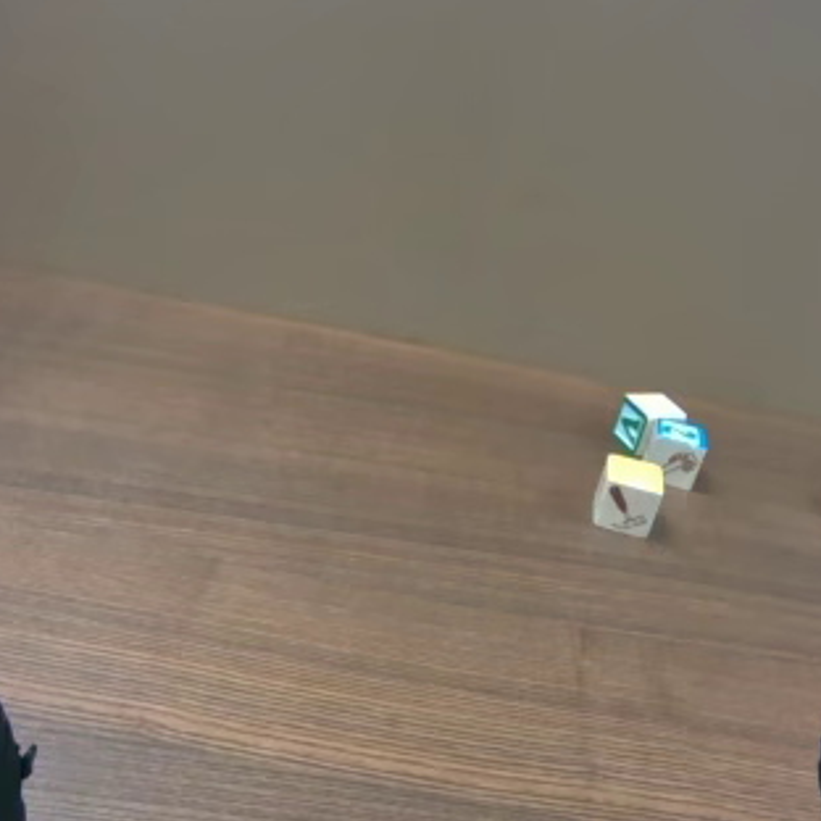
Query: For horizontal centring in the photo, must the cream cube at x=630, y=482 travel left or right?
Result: Left.
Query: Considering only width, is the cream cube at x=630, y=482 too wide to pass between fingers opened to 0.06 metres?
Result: No.
